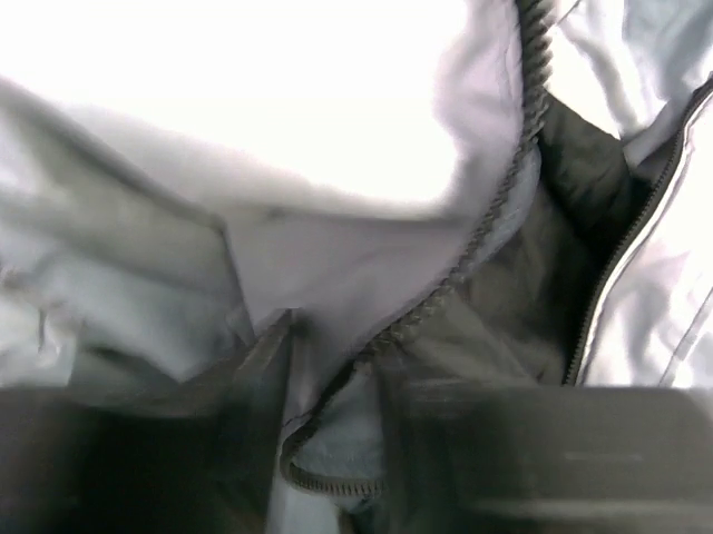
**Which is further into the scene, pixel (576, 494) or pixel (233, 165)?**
pixel (233, 165)

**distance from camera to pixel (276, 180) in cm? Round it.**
approximately 16 cm

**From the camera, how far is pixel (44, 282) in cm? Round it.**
approximately 16 cm

